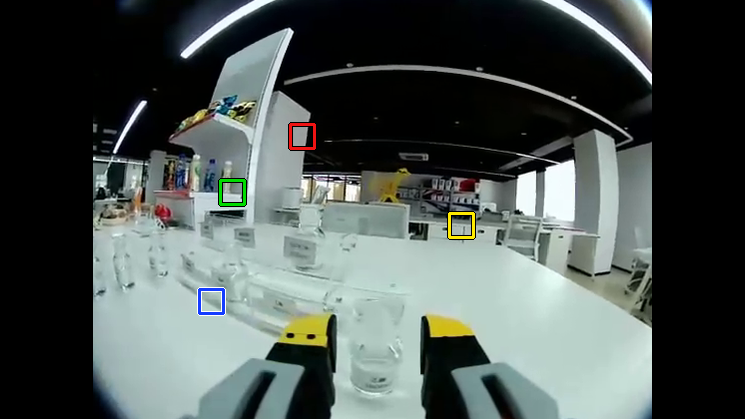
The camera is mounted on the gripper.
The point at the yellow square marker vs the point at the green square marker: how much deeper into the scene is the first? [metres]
1.14
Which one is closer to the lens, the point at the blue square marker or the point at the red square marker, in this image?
point at the blue square marker
